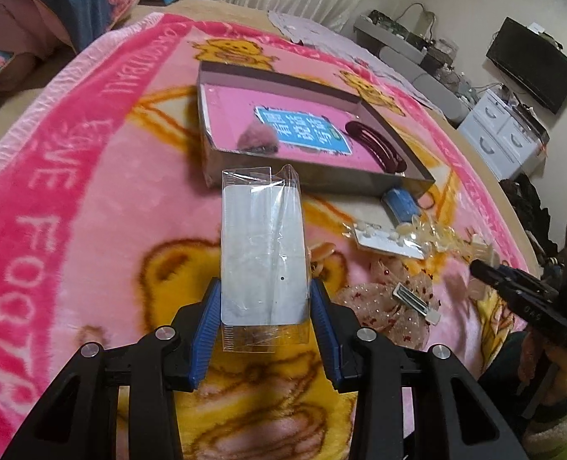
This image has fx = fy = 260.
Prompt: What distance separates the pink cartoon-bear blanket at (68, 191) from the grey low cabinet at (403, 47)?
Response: 266.3 cm

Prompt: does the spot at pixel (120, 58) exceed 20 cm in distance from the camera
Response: yes

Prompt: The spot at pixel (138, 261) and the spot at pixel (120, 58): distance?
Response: Straight line: 40.0 cm.

